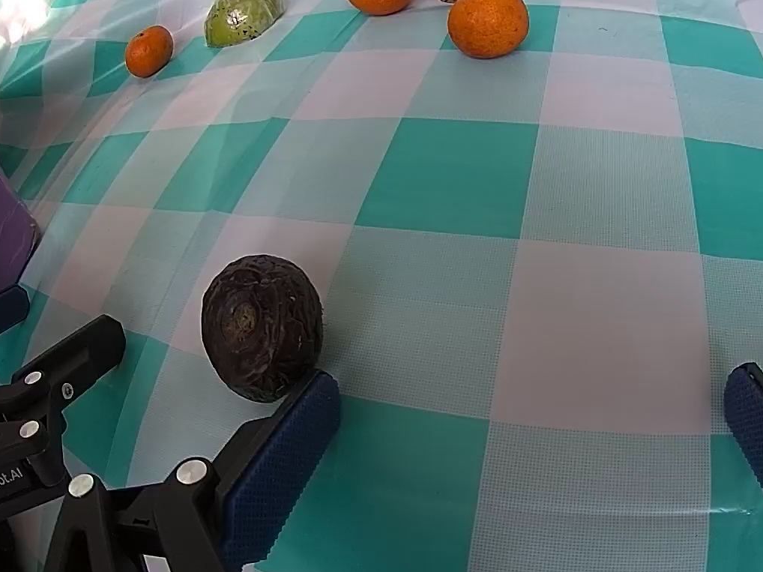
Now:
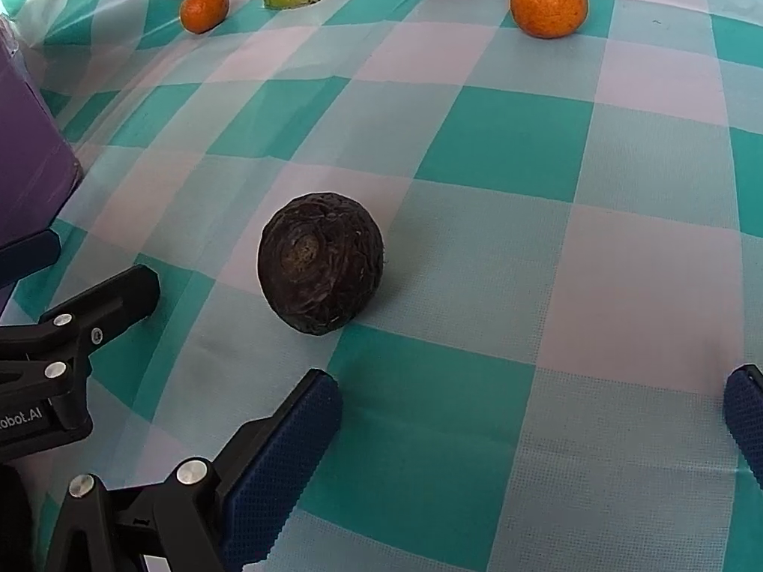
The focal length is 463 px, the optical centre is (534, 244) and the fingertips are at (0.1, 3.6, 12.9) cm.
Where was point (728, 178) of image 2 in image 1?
[685, 193]
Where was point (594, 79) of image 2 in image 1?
[539, 98]
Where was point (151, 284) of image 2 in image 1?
[115, 334]
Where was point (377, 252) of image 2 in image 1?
[314, 316]
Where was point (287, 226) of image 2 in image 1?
[224, 293]
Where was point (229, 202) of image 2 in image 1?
[178, 260]
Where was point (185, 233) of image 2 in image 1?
[139, 293]
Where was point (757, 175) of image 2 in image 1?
[716, 187]
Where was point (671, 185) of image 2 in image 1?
[623, 208]
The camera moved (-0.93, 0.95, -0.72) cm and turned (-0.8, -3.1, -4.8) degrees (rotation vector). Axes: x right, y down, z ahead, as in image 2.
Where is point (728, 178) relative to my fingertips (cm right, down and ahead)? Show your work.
Match in image 1: (685, 193)
Lens distortion: too large to triangulate
Depth by eye ~ 15.7 cm
Right of the camera ~ 7.1 cm
Down from the camera ~ -2.4 cm
From the fingertips = (right, down, depth) - fingertips = (7.1, -2.4, 15.7) - (0.1, 3.6, 12.9) = (7.0, -6.0, 2.8) cm
Between the fingers? no
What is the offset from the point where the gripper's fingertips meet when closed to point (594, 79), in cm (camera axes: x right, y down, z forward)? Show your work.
Match in image 1: (539, 98)
Lens distortion: too large to triangulate
Depth by eye ~ 19.1 cm
Right of the camera ~ 2.6 cm
Down from the camera ~ -7.2 cm
From the fingertips = (right, down, depth) - fingertips = (2.6, -7.2, 19.1) - (0.1, 3.6, 12.9) = (2.5, -10.8, 6.2) cm
Between the fingers? no
